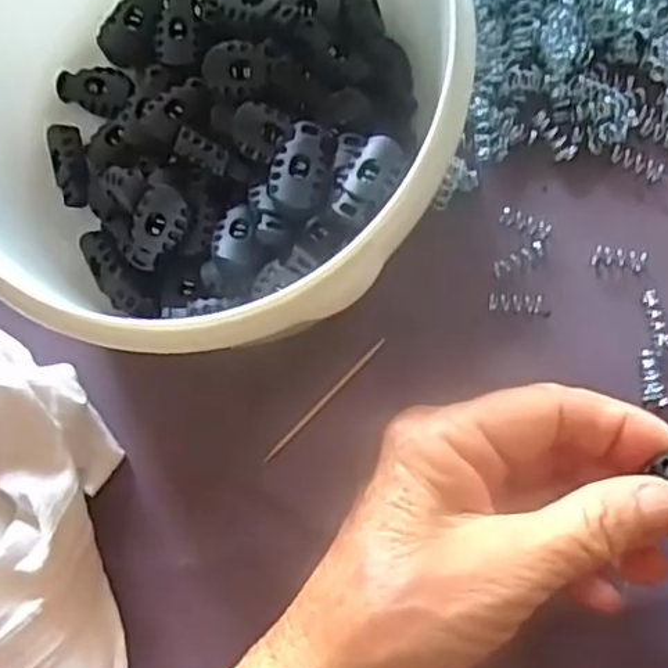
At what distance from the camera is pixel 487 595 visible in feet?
0.613

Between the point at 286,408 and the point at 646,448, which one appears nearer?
the point at 646,448

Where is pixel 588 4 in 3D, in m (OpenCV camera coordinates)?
(0.087, -0.109, 0.283)

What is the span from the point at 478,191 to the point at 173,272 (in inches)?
4.41

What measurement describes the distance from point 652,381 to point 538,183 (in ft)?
0.267

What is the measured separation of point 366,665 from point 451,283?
5.67 inches

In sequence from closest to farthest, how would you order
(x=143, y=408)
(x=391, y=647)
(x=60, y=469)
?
(x=391, y=647)
(x=60, y=469)
(x=143, y=408)

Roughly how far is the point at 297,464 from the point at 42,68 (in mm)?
166

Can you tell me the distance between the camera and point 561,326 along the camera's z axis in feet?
0.910

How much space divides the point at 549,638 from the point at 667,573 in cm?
4.7

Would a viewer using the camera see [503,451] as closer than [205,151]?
Yes

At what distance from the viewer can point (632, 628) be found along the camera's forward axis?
249 mm

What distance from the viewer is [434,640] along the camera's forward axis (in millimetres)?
184

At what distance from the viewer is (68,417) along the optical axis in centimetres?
27.1

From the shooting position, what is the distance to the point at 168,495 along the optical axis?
0.913ft

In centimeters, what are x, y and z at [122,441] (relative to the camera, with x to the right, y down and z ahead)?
(-7.9, 4.1, 28.5)

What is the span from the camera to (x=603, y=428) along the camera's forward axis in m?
0.215

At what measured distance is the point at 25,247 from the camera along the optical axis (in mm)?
258

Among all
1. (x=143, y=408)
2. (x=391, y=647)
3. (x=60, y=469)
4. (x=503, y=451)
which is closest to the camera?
(x=391, y=647)

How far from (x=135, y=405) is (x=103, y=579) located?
0.064 meters

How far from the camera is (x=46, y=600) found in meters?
0.249

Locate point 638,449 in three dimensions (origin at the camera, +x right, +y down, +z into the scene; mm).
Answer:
(86, 34, 215)

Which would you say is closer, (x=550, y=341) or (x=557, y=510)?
(x=557, y=510)
